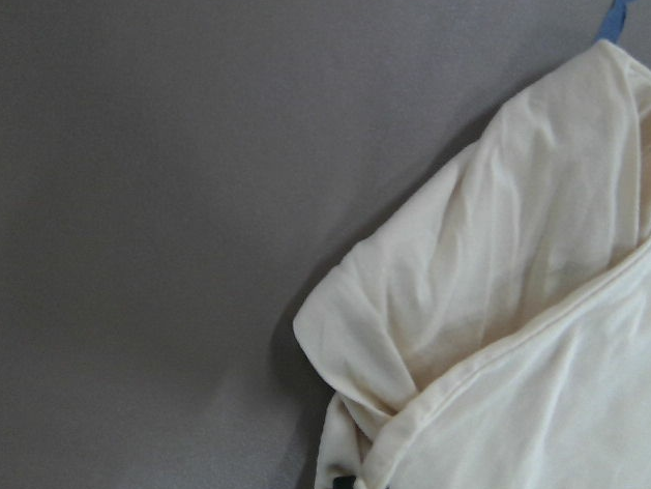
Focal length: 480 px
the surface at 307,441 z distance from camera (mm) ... 162
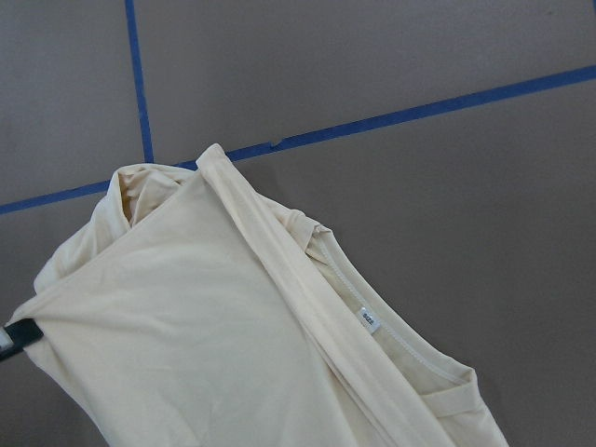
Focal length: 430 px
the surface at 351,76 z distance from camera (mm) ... 362
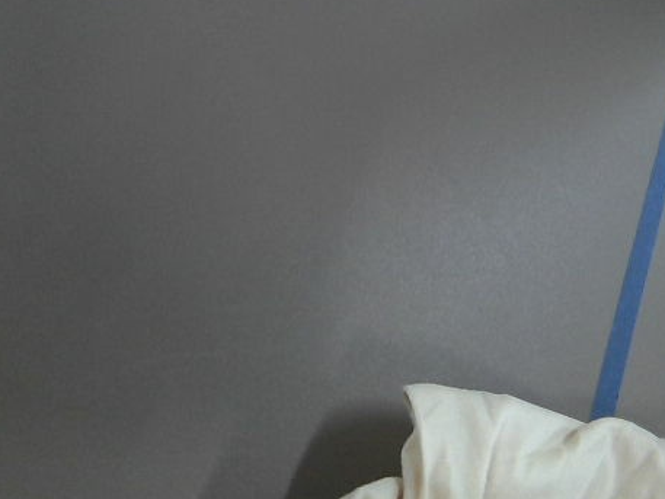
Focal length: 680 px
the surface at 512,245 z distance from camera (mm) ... 254
